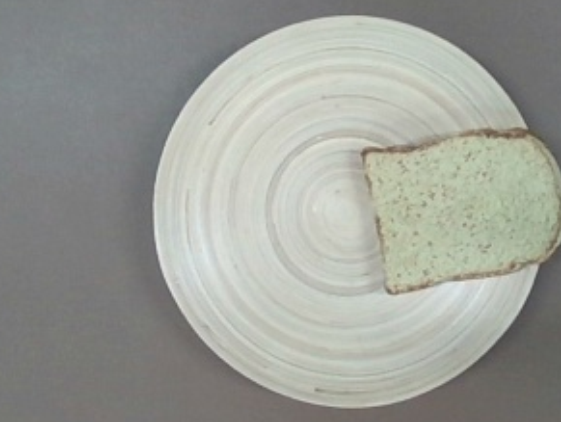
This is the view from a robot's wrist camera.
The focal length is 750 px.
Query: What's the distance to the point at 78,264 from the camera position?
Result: It's roughly 640 millimeters from the lens.
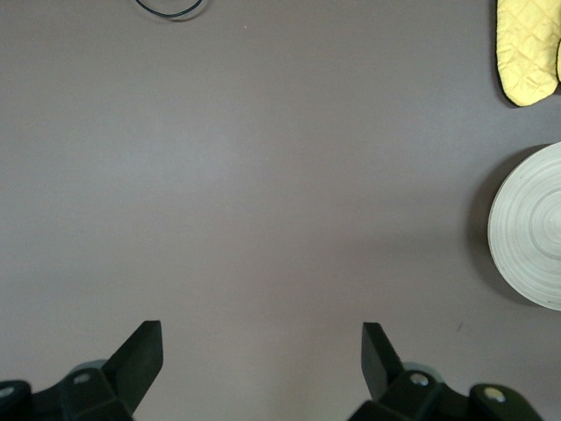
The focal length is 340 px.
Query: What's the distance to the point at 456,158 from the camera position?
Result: It's roughly 609 millimeters from the lens.
